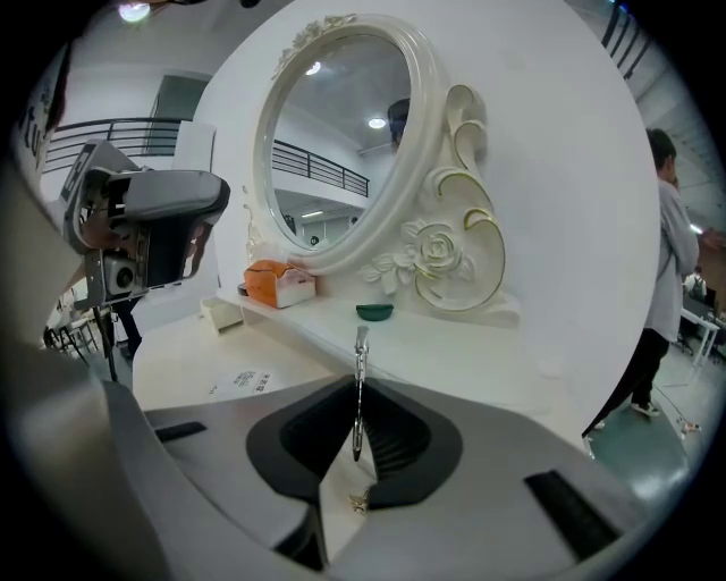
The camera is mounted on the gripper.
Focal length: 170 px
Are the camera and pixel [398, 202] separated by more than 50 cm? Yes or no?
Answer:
No
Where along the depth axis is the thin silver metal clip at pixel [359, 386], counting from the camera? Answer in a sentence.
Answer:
That's 9.7 cm.
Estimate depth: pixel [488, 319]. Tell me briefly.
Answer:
Roughly 18.9 cm.
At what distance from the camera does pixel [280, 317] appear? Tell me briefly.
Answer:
25.2 cm, roughly.
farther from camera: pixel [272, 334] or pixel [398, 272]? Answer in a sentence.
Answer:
Pixel [272, 334] is further away.
